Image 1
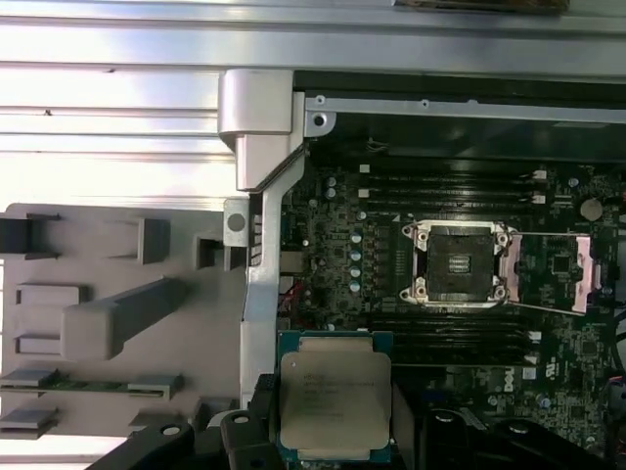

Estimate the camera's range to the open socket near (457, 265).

33.5 centimeters

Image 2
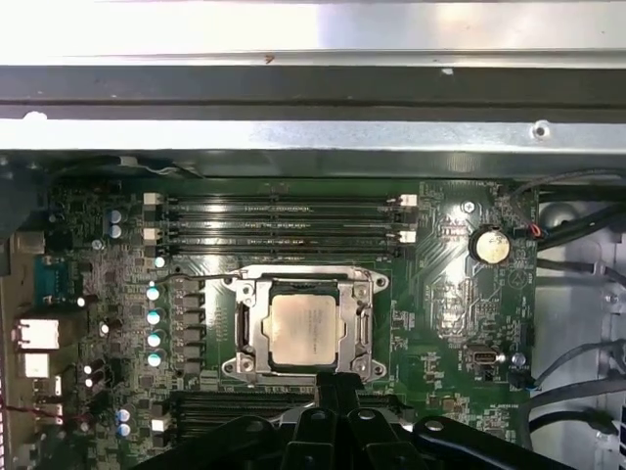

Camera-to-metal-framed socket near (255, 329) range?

23.8 centimeters

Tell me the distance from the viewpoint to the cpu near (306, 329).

23.6 centimeters

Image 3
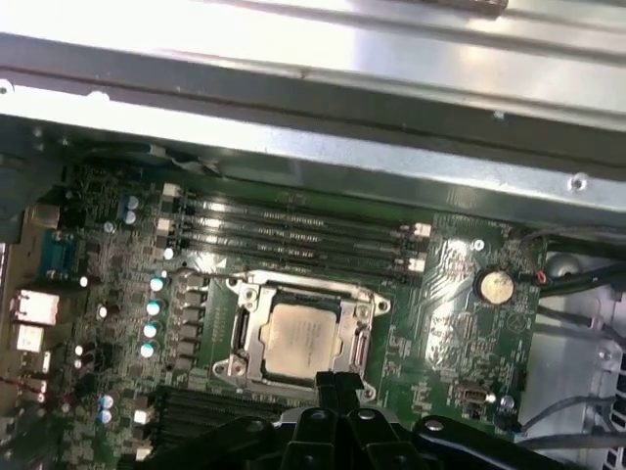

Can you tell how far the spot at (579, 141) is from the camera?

9.0 centimeters

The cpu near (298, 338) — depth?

23.7 centimeters

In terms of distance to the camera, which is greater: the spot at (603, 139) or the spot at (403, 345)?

the spot at (403, 345)

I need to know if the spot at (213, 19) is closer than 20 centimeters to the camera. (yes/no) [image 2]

no

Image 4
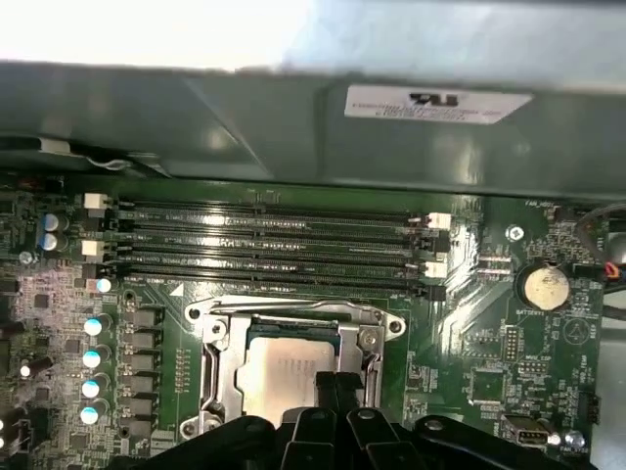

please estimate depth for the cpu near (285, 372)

17.7 centimeters

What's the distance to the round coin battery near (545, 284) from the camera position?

17.4 centimeters

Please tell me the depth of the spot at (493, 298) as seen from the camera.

18.1 centimeters

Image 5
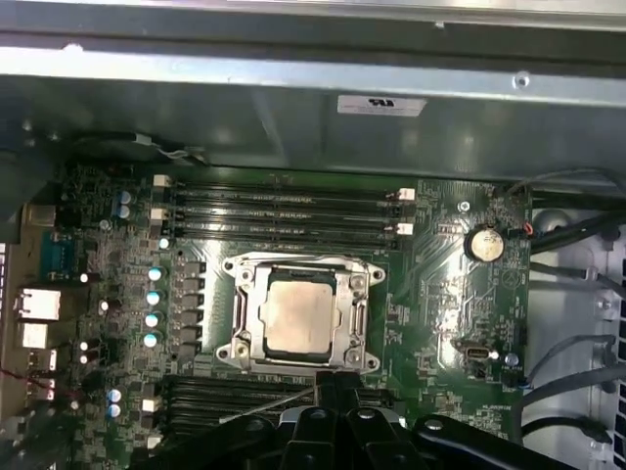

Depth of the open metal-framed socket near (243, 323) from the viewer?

24.3 centimeters

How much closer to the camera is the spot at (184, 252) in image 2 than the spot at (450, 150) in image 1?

7.3 centimeters

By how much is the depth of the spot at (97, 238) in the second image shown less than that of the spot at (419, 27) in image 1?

10.9 centimeters

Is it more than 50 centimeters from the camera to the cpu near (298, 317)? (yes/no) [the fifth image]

no

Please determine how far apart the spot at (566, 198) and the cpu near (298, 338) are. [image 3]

17.4 centimeters

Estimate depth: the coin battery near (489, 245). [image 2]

23.4 centimeters

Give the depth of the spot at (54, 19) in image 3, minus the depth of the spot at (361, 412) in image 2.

13.9 centimeters

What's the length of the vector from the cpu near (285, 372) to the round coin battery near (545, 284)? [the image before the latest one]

12.5 centimeters

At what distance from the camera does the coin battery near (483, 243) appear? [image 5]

24.1 centimeters

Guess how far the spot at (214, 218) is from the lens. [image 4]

18.2 centimeters

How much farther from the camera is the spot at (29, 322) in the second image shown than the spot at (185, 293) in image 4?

3.3 centimeters

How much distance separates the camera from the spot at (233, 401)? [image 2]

24.6 centimeters

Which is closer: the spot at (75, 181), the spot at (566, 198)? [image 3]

the spot at (566, 198)

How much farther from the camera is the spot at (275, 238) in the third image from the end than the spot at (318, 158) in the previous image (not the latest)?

11.7 centimeters

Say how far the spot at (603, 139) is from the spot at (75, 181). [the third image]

26.7 centimeters

